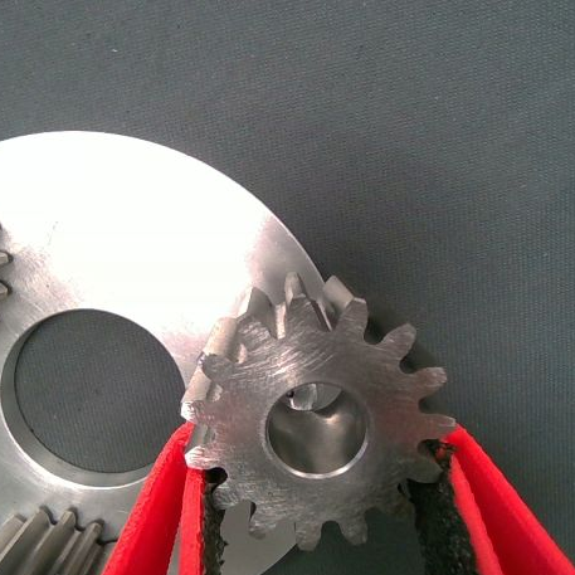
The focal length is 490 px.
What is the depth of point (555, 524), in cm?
14.1
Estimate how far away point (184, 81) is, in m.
0.116
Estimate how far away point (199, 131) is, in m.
0.118
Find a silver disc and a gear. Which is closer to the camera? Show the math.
Silver disc: pixel (123, 227), depth: about 11.6 cm
Gear: pixel (311, 420), depth: about 8.6 cm
Depths: 8.6 < 11.6
Answer: gear
